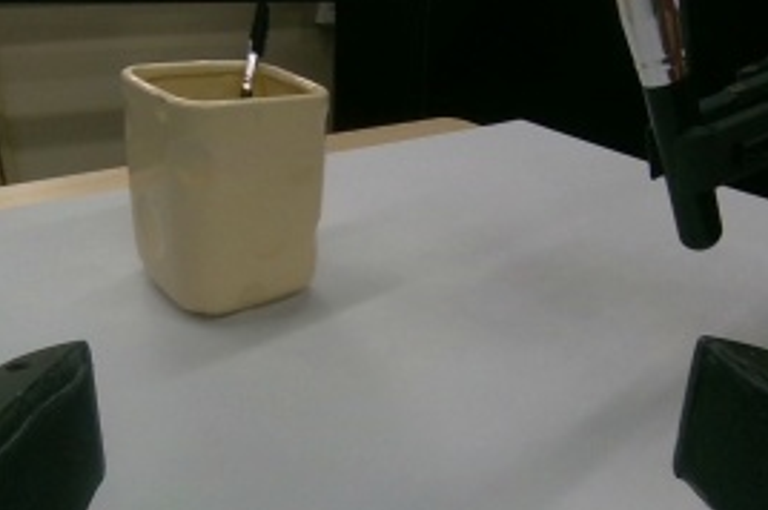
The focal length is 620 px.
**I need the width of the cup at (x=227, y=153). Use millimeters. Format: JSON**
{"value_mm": 95}

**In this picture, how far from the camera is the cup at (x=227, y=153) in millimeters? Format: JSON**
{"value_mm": 266}

